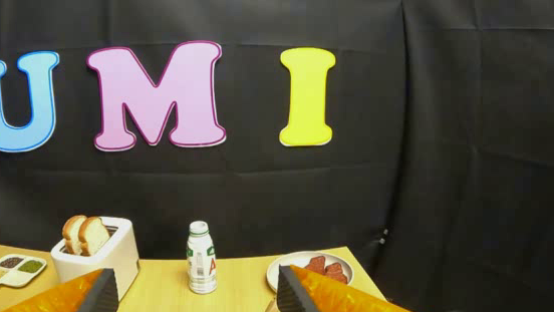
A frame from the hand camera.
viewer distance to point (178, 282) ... 0.68m.
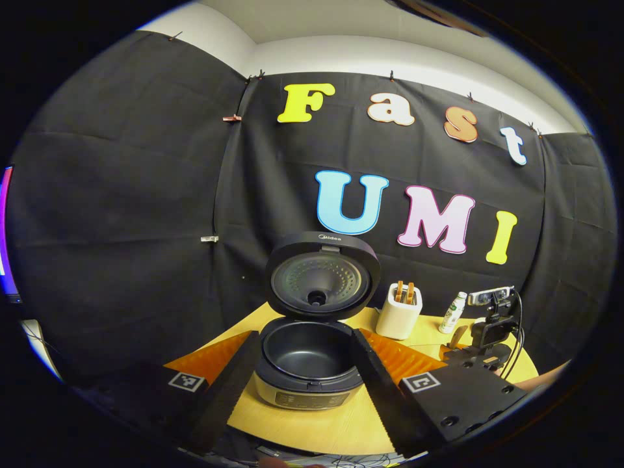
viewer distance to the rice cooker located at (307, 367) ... 0.41m.
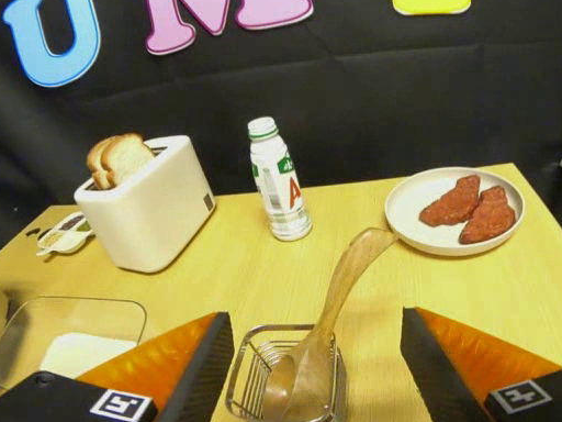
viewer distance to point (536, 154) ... 0.64m.
